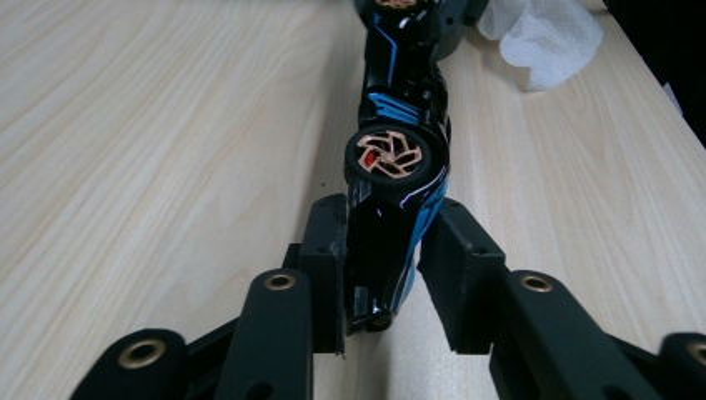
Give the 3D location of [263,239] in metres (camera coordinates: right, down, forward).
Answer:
(-0.036, 0.016, 0.147)

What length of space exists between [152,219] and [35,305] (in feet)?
0.152

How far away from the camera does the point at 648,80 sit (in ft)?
0.819

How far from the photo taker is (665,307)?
0.470ft

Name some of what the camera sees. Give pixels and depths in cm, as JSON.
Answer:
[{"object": "glossy black-and-blue toy car", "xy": [398, 157], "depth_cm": 8.5}]

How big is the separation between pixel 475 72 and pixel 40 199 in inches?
9.60

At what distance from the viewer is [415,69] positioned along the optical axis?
4.54 inches

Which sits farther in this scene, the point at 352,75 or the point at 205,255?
the point at 352,75

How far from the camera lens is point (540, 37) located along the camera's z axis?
244 millimetres

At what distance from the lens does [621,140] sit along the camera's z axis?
0.206 m

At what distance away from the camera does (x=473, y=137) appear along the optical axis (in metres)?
0.196

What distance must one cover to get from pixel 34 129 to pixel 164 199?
8.3 cm

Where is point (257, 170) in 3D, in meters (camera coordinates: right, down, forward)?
(-0.044, -0.013, 0.169)

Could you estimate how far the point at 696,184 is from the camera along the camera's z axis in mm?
189

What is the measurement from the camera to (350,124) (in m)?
0.194

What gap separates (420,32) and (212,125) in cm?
11.6

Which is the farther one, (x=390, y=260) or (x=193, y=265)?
(x=193, y=265)

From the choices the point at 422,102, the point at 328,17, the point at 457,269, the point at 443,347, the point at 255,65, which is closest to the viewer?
the point at 457,269
